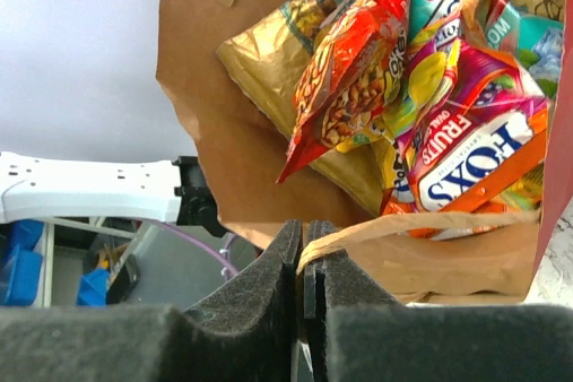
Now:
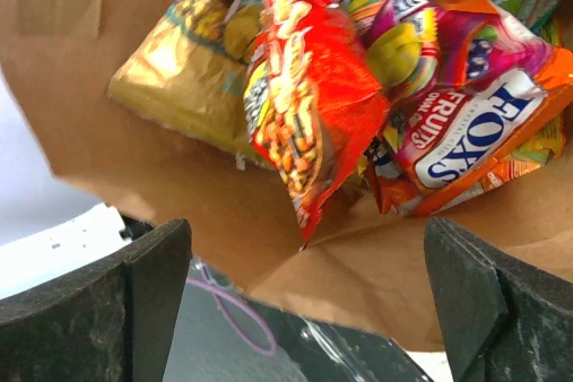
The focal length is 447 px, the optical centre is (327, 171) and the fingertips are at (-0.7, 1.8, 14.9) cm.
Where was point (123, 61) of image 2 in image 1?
[238, 33]
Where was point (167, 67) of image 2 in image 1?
[266, 46]
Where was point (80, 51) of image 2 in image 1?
[215, 11]
